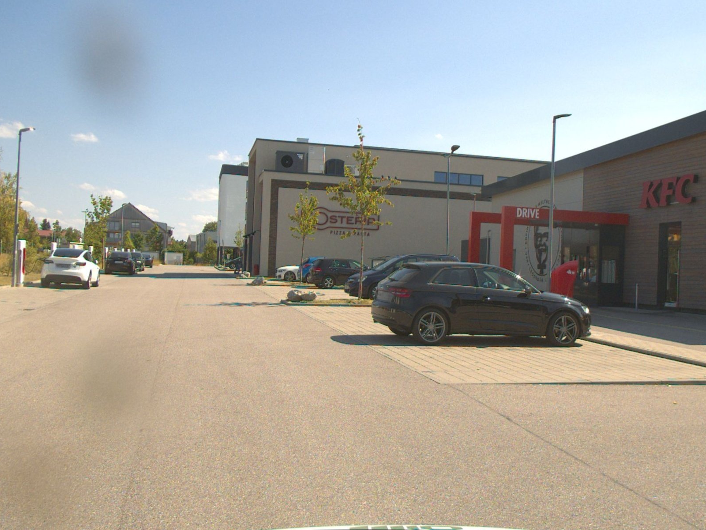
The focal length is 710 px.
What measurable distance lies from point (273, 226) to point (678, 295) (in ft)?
97.0

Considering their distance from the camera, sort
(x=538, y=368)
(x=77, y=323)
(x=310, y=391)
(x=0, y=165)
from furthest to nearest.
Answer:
(x=0, y=165)
(x=77, y=323)
(x=538, y=368)
(x=310, y=391)

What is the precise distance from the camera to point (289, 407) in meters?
7.13

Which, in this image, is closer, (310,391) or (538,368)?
(310,391)

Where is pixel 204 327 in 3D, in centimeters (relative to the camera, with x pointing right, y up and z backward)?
(-318, -127, -1534)

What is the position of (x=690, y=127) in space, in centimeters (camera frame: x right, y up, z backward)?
(1128, 438, -2354)

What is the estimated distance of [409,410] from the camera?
7073mm

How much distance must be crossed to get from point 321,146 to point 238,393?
4593 centimetres

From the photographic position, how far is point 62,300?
81.9ft

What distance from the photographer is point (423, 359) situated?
10.6 m

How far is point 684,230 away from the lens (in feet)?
79.3

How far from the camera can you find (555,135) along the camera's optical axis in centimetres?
2240

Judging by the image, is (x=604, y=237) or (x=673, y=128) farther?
(x=604, y=237)

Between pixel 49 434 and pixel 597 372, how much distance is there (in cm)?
691

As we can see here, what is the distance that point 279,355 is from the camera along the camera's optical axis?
428 inches

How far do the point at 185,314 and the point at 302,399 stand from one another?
11726 millimetres

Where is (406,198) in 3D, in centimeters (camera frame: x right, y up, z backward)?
(379, 454, -5063)

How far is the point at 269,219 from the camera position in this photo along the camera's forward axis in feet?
159

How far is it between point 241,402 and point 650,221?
73.4ft

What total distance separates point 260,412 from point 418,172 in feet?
159

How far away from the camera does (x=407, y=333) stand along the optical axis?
13.9 metres

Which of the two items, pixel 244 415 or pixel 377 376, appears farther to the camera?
pixel 377 376

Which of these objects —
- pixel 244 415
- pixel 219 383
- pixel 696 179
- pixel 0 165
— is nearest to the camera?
pixel 244 415
